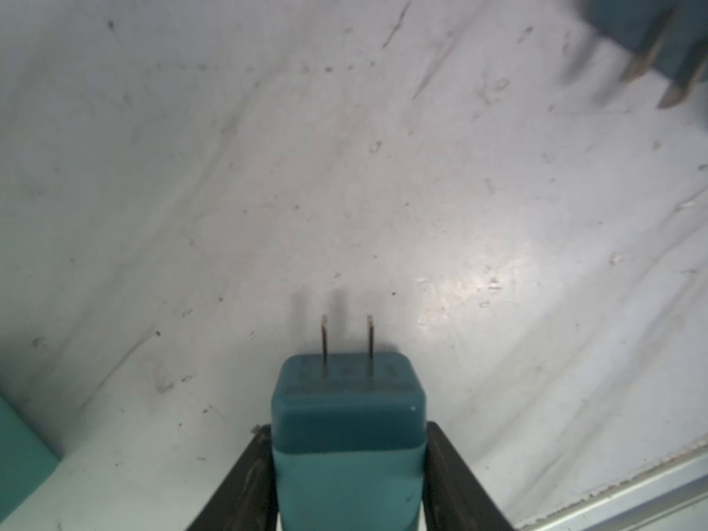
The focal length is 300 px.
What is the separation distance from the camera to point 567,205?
9.0 centimetres

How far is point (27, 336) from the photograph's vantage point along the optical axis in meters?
0.085

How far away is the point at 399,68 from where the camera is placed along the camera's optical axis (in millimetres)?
79

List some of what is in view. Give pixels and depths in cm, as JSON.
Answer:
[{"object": "teal plug", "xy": [348, 414], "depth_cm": 7.2}]

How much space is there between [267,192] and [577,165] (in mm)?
87

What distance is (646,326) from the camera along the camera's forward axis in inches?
3.99

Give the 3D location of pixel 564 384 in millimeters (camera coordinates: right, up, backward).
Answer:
(70, -38, -104)

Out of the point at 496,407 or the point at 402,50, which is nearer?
the point at 402,50

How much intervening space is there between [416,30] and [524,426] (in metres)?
0.120

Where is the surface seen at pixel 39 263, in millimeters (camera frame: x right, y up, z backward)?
(-90, 1, -81)

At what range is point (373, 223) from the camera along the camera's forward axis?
8.7cm

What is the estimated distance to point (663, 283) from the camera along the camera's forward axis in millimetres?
98

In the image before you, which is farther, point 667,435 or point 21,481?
point 667,435

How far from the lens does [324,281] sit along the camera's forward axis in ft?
0.293

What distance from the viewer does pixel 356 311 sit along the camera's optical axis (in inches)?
3.63

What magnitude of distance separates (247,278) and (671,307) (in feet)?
0.442

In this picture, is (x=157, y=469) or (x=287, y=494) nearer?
(x=287, y=494)

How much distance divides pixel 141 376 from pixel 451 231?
10.4 centimetres
